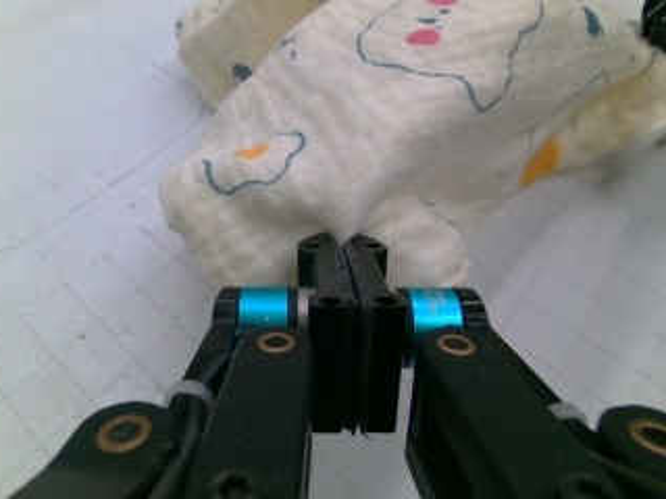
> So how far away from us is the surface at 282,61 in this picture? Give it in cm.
Around 15 cm.
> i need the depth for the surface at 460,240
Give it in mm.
That's 155 mm.
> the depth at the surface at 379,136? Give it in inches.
Its depth is about 5 in.
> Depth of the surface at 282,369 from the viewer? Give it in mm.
65 mm, roughly.
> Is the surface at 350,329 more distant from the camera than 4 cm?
yes
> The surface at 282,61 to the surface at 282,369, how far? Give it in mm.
Close to 114 mm.
